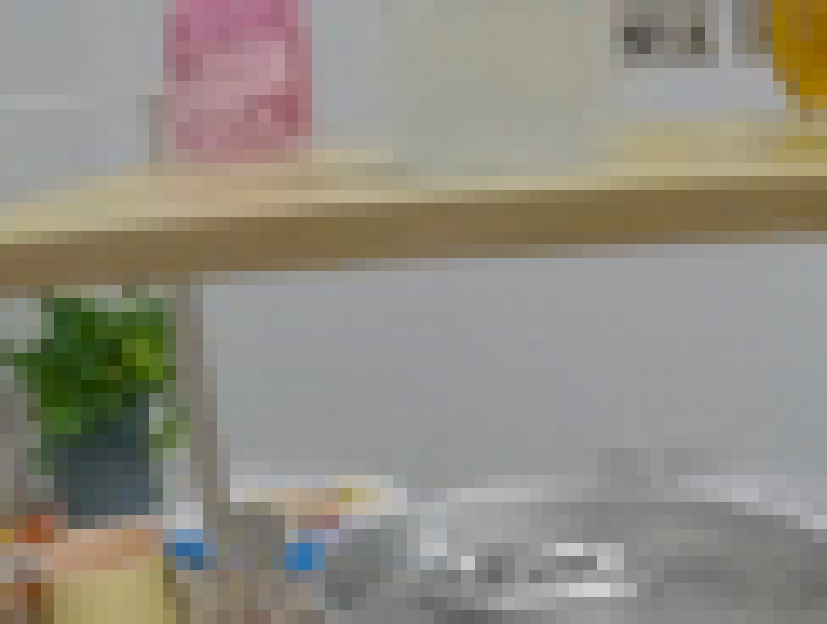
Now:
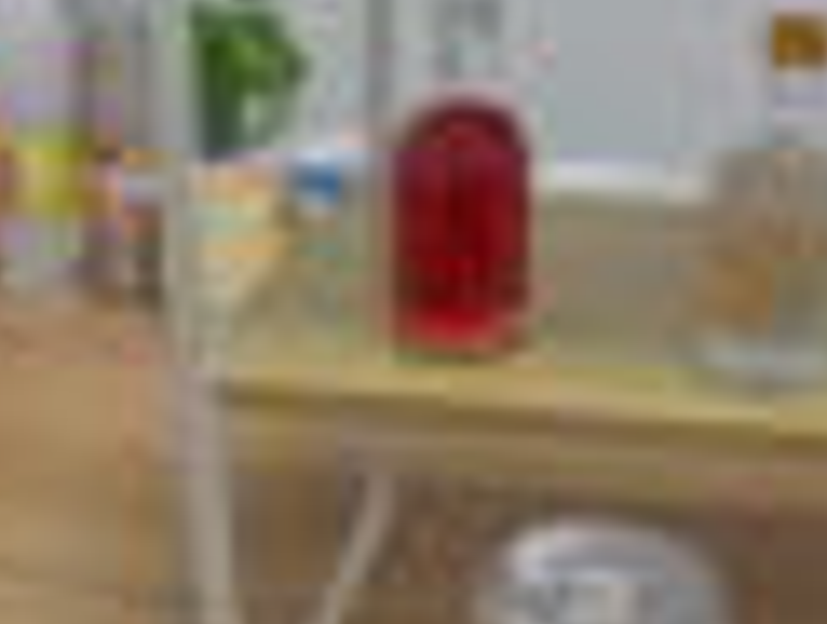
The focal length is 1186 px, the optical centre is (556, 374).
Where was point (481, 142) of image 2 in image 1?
out of view
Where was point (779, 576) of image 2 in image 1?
out of view
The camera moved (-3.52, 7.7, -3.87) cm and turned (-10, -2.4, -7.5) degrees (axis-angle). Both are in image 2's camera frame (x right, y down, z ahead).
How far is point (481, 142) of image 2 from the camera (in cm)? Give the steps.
Match in image 1: out of view, so can't triangulate
Estimated depth ≈ 30.2 cm
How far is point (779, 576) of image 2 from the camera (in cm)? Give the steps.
Match in image 1: out of view, so can't triangulate
Estimated depth ≈ 51.6 cm
